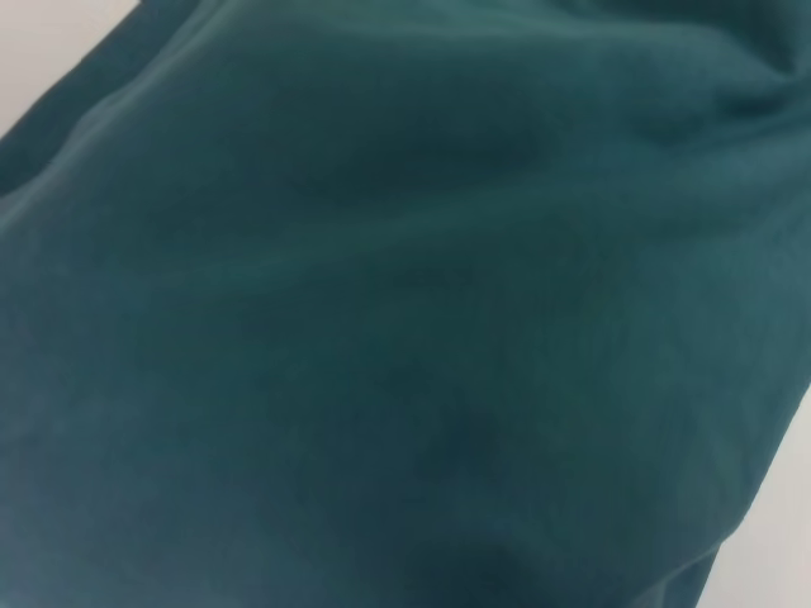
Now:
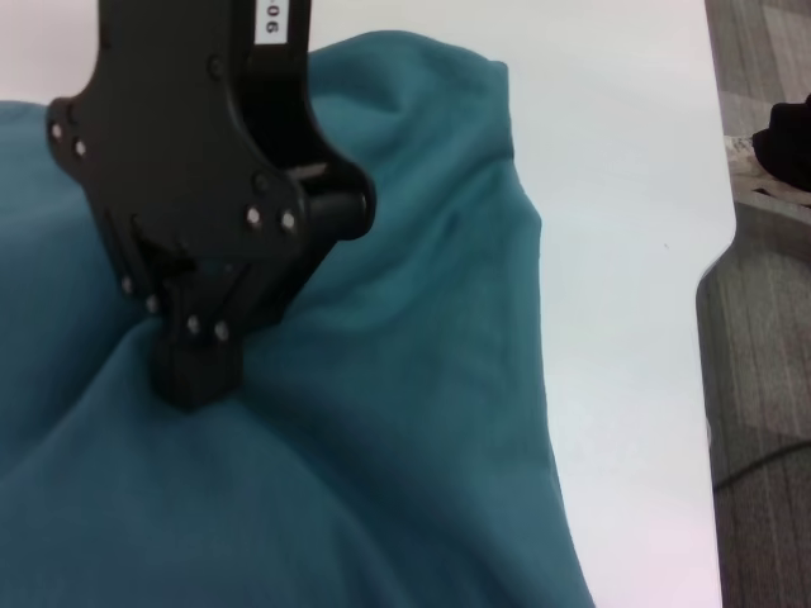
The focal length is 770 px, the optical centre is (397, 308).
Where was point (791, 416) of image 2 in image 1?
out of view
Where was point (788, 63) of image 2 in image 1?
out of view
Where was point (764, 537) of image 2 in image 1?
out of view
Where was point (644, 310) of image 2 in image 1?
out of view
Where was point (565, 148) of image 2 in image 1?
out of view
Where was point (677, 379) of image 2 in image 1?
out of view
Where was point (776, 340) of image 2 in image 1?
out of view
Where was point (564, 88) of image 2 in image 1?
out of view
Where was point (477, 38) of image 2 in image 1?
out of view
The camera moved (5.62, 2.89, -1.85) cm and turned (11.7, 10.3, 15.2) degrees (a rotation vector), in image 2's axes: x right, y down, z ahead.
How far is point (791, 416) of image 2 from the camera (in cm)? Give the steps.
Same point in image 1: out of view, so can't triangulate
Depth ≈ 117.4 cm
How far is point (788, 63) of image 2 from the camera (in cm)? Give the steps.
Same point in image 1: out of view, so can't triangulate
Depth ≈ 180.1 cm
